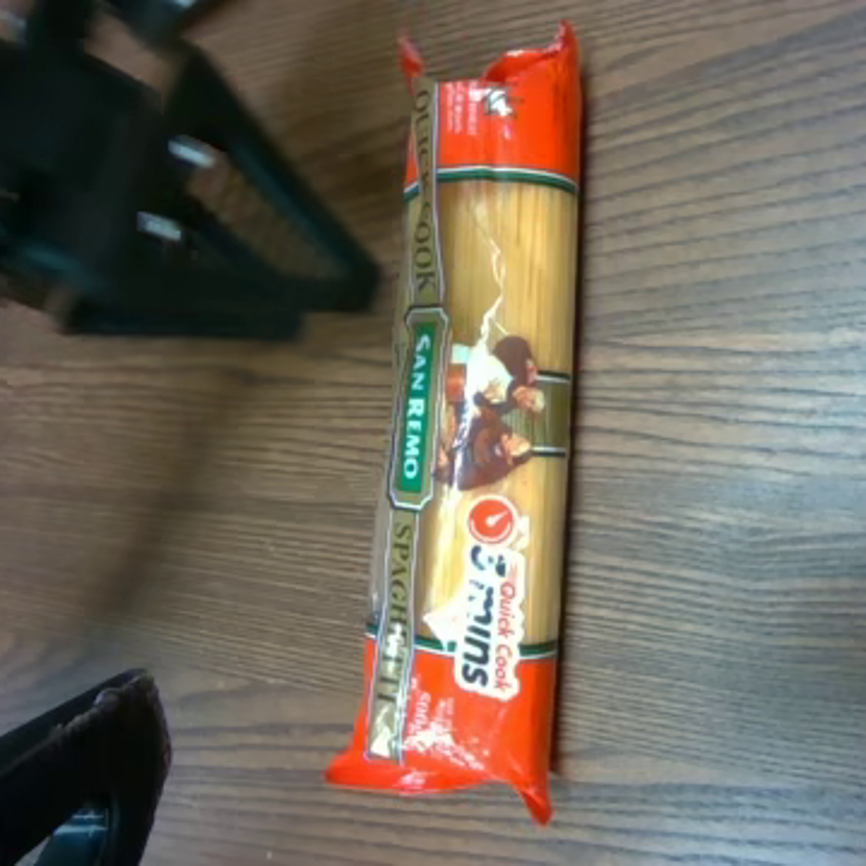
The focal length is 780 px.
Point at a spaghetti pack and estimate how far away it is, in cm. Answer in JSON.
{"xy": [453, 730], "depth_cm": 29.5}
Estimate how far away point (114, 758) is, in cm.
8.4
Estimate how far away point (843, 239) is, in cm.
28.5
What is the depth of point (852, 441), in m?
0.28
